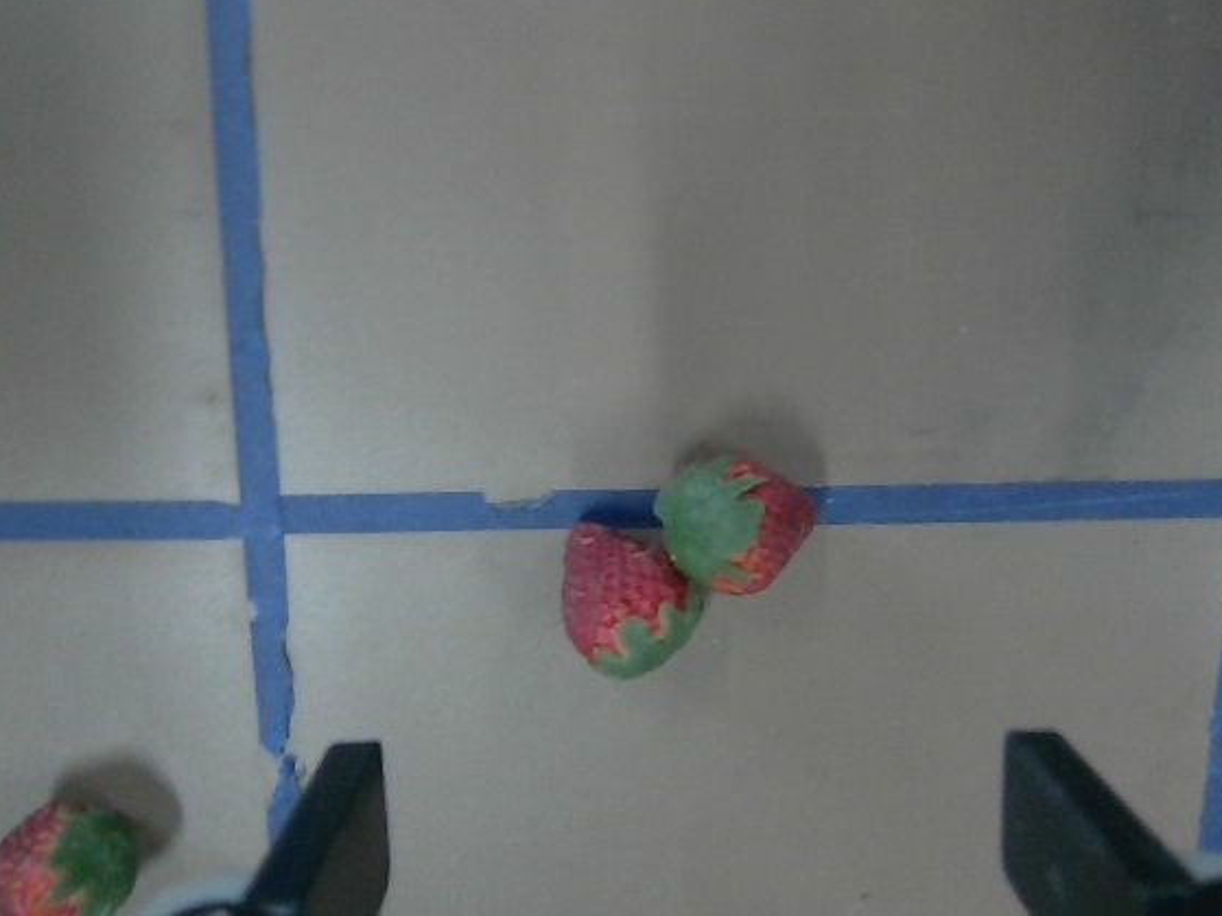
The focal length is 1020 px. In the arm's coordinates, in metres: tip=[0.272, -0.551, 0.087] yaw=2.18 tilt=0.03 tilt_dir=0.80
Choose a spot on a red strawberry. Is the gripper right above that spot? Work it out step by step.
Red strawberry: pixel (635, 611)
Going straight down, the gripper lands at: (668, 623)
Offset right in the image ≈ -0.007 m
Offset up in the image ≈ 0.004 m
Image right, in the arm's axes = (cos(yaw), sin(yaw)) = (cos(2.18), sin(2.18)) = (-0.572, 0.820)
Image up, in the arm's axes = (-sin(yaw), cos(yaw)) = (-0.820, -0.572)
Move = offset right · image right + offset up · image up = -0.007 · (-0.572, 0.820) + 0.004 · (-0.820, -0.572) = (0.001, -0.008) m
Goal = tip + move = (0.272, -0.551) + (0.001, -0.008) = (0.273, -0.559) m
Distance to move = √(0.001² + (-0.008)²) = 0.008 m
Lined up (within 0.02 m)? 0.008 < 0.02, so yes
